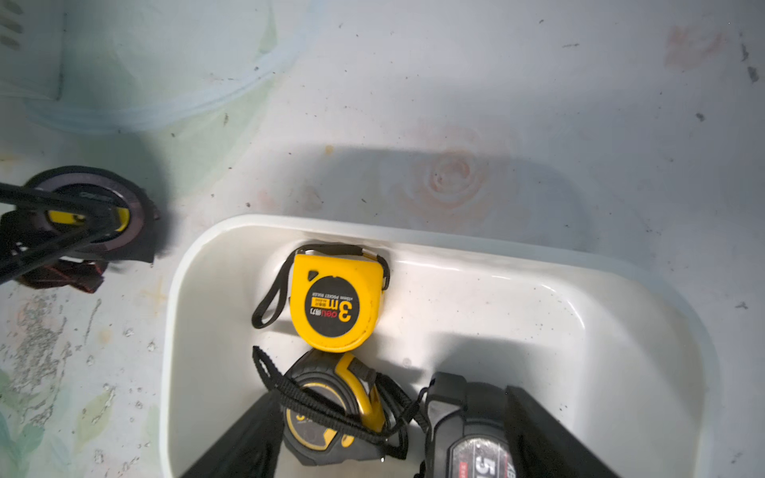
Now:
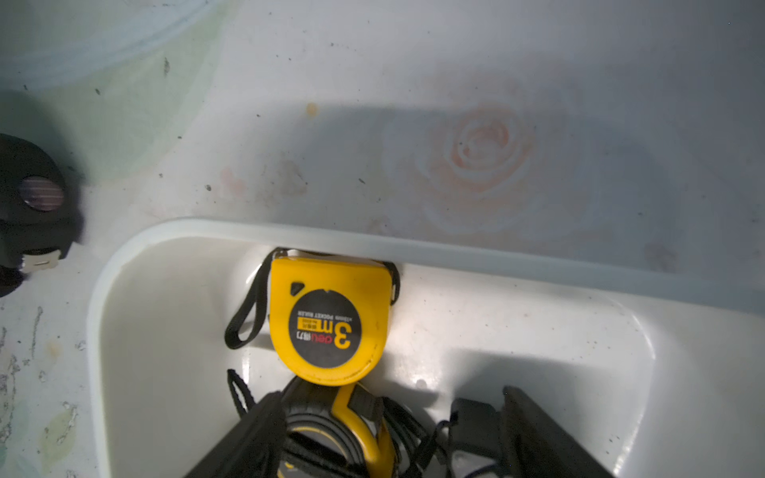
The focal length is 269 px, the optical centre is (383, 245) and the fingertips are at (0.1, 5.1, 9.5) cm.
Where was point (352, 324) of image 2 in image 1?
[352, 302]
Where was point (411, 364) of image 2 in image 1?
[399, 345]
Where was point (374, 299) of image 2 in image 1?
[370, 283]
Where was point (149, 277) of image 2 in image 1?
[212, 260]
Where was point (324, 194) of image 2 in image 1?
[335, 210]
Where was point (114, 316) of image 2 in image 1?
[188, 287]
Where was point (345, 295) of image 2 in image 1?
[348, 280]
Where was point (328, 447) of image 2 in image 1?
[332, 400]
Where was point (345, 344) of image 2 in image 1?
[346, 318]
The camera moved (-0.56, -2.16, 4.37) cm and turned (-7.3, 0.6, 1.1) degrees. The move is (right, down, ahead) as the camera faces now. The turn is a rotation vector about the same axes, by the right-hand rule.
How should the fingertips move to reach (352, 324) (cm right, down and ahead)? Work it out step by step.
In image 1: (352, 302)
Lens distortion: small
Without the rotation = (352, 302) rotated by (7.3, -0.6, -1.1) degrees = (350, 268)
Shift in y = 268 - 324 = -56 px
Pixels from centre = 268 - 245 = 23 px
Depth = (focal length × move down - pixels from centre × move ahead) / shift = (269 × (-2.16) - 23 × 4.37) / (-56) = (-581.04 - 100.51) / (-56) = -681.55 / (-56) = 12.2 cm
Right of the camera ≈ -1.4 cm
Down from the camera ≈ 3.3 cm
Offset = (right, down, depth) - fingertips = (-1.4, 3.3, 12.2) - (0.1, 5.1, 9.5) = (-1.5, -1.8, 2.7) cm
Is that point where the fingertips would close? no
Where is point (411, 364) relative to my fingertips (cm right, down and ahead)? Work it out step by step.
In image 1: (399, 345)
Lens distortion: small
Without the rotation = (399, 345) rotated by (7.3, -0.6, -1.1) degrees = (397, 307)
Shift in y = 307 - 364 = -57 px
Pixels from centre = 307 - 245 = 62 px
Depth = (focal length × move down - pixels from centre × move ahead) / shift = (269 × (-2.16) - 62 × 4.37) / (-57) = (-581.04 - 270.94) / (-57) = -851.98 / (-57) = 14.9 cm
Right of the camera ≈ 1.5 cm
Down from the camera ≈ 6.2 cm
Offset = (right, down, depth) - fingertips = (1.5, 6.2, 14.9) - (0.1, 5.1, 9.5) = (1.4, 1.1, 5.4) cm
Is that point where the fingertips would close? no
